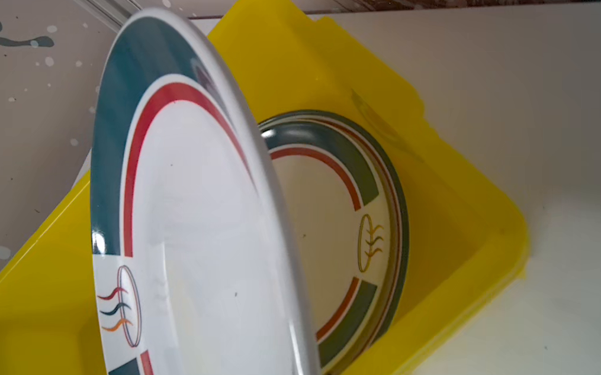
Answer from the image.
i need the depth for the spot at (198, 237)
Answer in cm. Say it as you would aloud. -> sixteen centimetres
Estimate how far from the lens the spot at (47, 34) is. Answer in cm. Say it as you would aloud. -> fifty-three centimetres
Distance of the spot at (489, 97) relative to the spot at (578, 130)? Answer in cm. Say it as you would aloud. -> six centimetres
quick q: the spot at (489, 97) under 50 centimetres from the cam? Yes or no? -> yes
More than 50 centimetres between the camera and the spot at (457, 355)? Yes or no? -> no
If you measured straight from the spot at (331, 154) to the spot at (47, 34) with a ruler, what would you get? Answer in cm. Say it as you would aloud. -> forty-seven centimetres
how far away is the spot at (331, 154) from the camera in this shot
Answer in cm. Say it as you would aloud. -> twenty-seven centimetres
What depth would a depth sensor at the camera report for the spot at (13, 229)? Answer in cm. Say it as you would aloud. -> fifty-five centimetres
